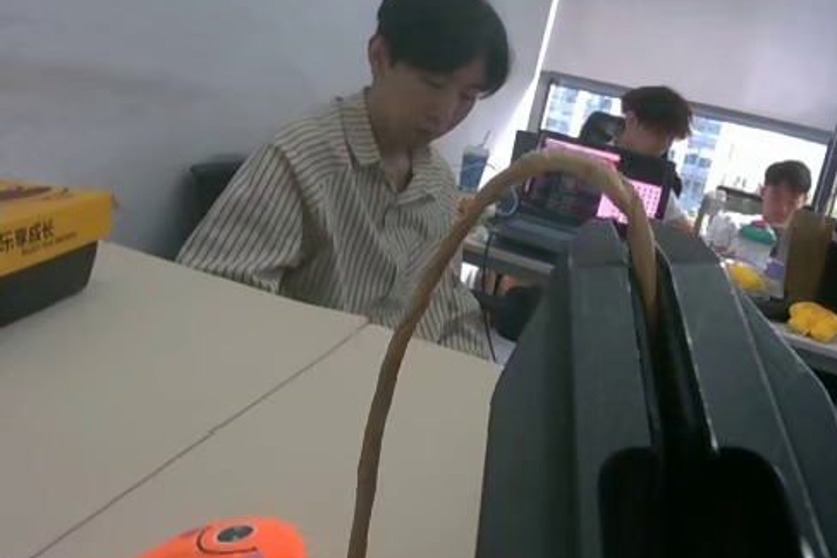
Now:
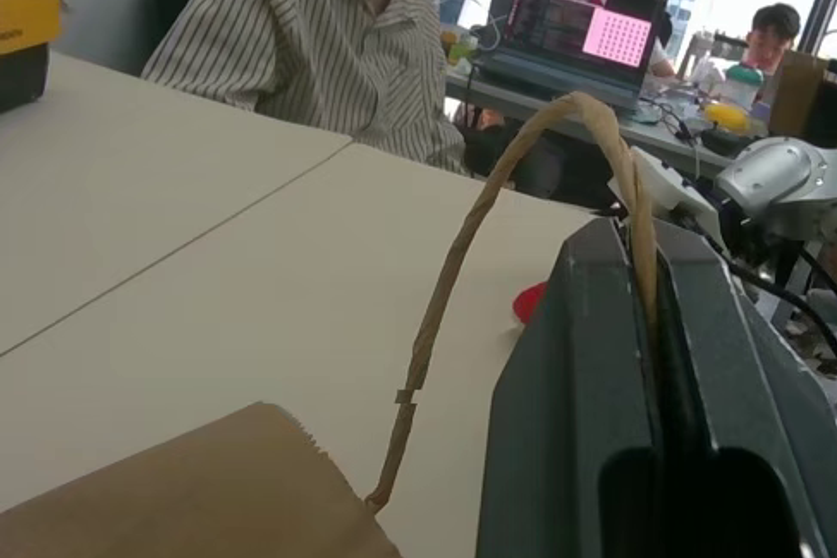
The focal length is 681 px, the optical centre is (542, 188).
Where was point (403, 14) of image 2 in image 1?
[423, 191]
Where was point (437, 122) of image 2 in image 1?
[454, 290]
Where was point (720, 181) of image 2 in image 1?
hidden
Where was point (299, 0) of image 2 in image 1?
[327, 182]
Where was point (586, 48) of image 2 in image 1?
[600, 213]
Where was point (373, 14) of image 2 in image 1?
[395, 192]
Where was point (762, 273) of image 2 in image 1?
hidden
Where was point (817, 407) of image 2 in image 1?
on the gripper
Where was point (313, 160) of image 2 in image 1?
[330, 341]
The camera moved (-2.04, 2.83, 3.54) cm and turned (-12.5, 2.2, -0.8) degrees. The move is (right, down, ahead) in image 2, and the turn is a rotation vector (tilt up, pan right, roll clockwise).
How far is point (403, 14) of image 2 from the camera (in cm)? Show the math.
Same point in image 1: (423, 191)
Lens distortion: small
Corrected for the turn = (423, 191) rotated by (12.5, -2.2, 0.8) degrees = (394, 38)
Shift in y = 38 - 14 = 24 px
Pixels from centre = 38 - 188 = -150 px
Depth = (focal length * move down - pixels from centre * move ahead) / shift = (681 * 2.83 - (-150) * 3.54) / 24 = (1927.23 - (-531)) / 24 = 2458.23 / 24 = 102.4 cm
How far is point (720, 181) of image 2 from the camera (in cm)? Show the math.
Same point in image 1: hidden, so can't triangulate
Estimated depth ≈ 45.2 cm
